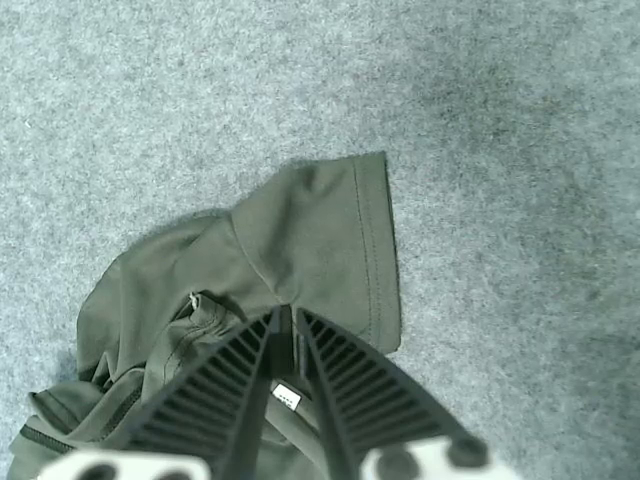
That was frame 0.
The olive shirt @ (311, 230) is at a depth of 264 millimetres.
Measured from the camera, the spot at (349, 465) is 77 millimetres away.
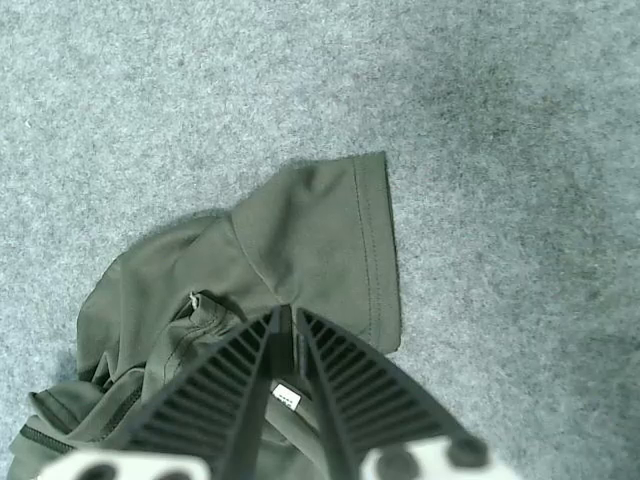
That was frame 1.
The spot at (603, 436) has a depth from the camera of 243 millimetres.
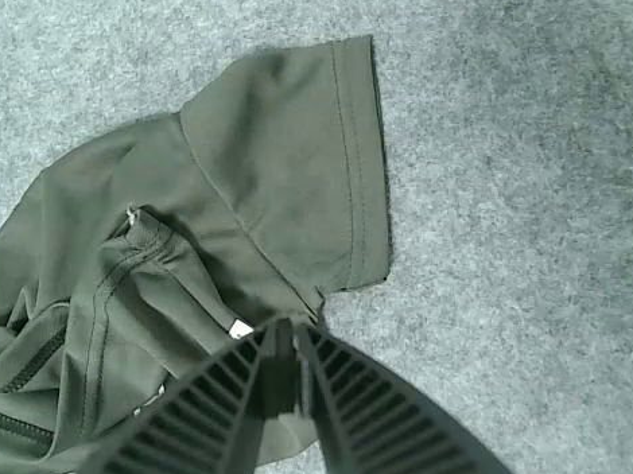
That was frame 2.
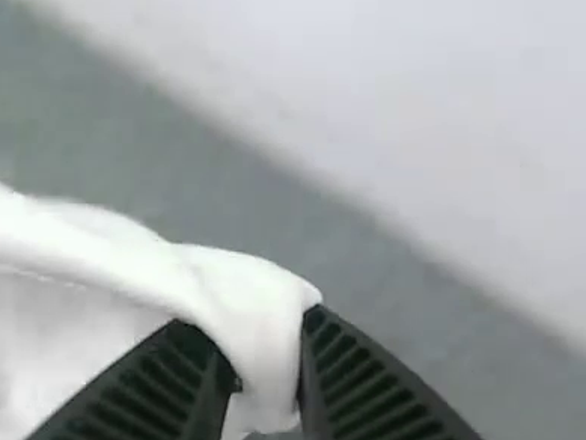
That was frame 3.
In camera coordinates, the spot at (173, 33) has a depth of 523 millimetres.
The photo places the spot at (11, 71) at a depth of 477 millimetres.
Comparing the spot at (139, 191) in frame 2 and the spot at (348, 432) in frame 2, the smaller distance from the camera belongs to the spot at (348, 432) in frame 2.
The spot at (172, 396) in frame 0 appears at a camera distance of 91 millimetres.
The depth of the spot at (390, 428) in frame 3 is 96 millimetres.
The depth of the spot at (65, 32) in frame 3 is 512 millimetres.
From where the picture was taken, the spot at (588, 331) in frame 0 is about 244 millimetres away.
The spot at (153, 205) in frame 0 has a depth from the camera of 292 millimetres.
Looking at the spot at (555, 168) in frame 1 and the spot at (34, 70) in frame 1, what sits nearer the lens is the spot at (555, 168) in frame 1.
